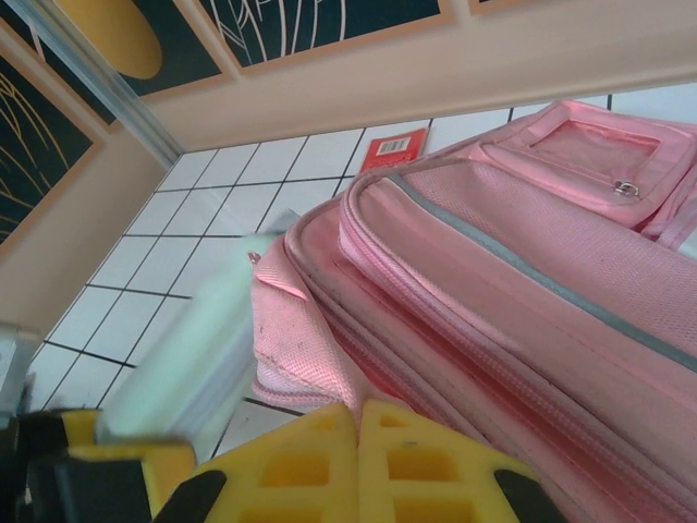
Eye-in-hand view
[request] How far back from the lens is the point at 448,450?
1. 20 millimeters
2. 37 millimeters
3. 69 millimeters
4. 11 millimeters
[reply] 3
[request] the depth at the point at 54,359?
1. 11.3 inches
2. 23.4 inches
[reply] 2
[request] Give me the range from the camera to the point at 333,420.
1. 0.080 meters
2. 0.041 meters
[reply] 1
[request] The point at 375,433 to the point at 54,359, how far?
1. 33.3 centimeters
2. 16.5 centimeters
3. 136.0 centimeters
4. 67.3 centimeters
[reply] 4
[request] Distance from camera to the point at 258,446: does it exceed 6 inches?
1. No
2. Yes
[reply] 1
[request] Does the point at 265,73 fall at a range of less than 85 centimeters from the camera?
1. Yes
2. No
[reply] 1
